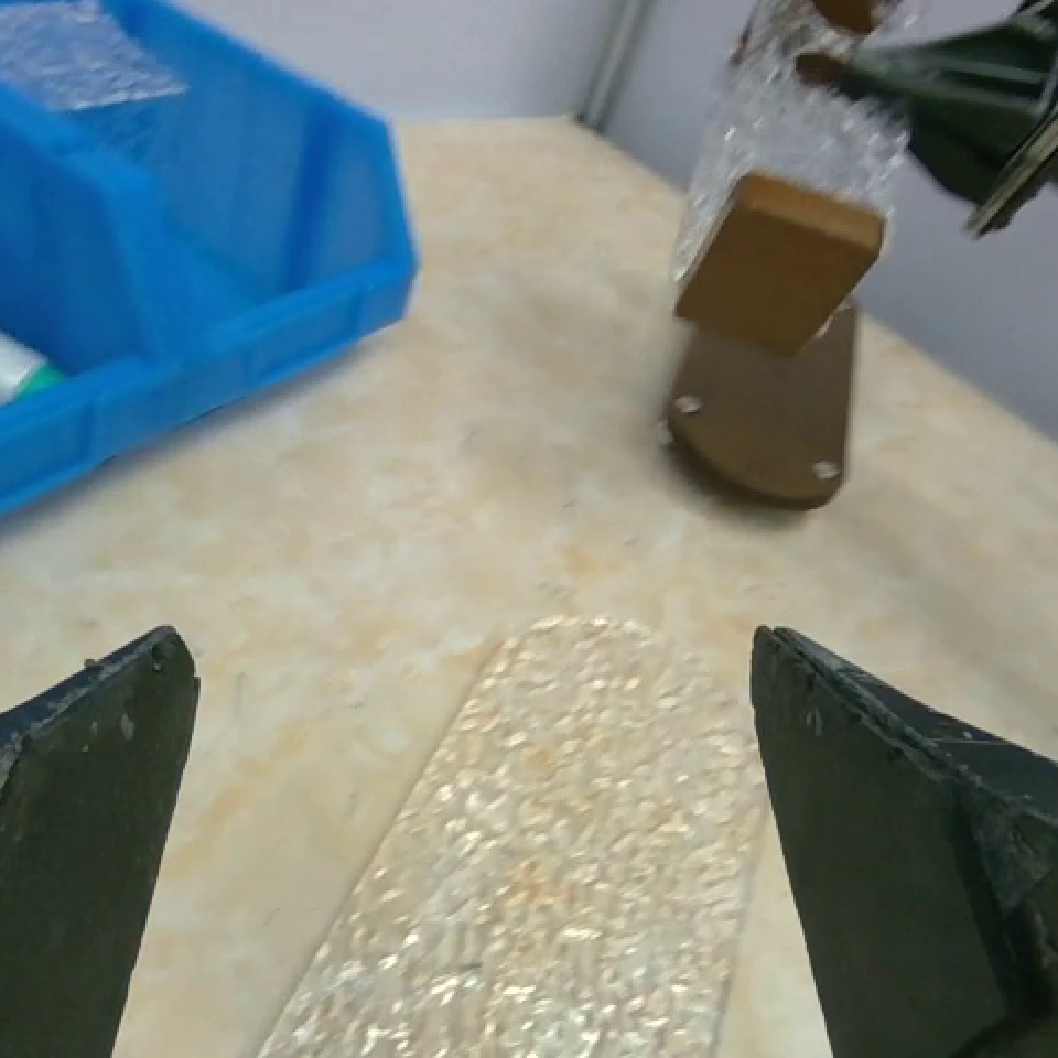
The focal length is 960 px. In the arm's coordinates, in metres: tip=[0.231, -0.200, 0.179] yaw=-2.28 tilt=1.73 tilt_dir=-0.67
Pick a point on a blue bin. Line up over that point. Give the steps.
Blue bin: at (166, 232)
Going straight down, the gripper lands: below the picture
Error right in the picture ≈ -0.102 m
Error up in the picture ≈ 0.239 m
Picture right, in the arm's axes = (cos(yaw), sin(yaw)) = (cos(-2.28), sin(-2.28)) = (-0.651, -0.759)
Picture up, in the arm's axes = (-sin(yaw), cos(yaw)) = (0.759, -0.651)
Move = error right · picture right + error up · picture up = -0.102 · (-0.651, -0.759) + 0.239 · (0.759, -0.651) = (0.248, -0.078) m
New position = tip + move = (0.231, -0.200) + (0.248, -0.078) = (0.479, -0.278) m
Distance to move = √(0.248² + (-0.078)²) = 0.260 m
Lined up to begin with (within 0.02 m)? 0.260 ≥ 0.02, so no
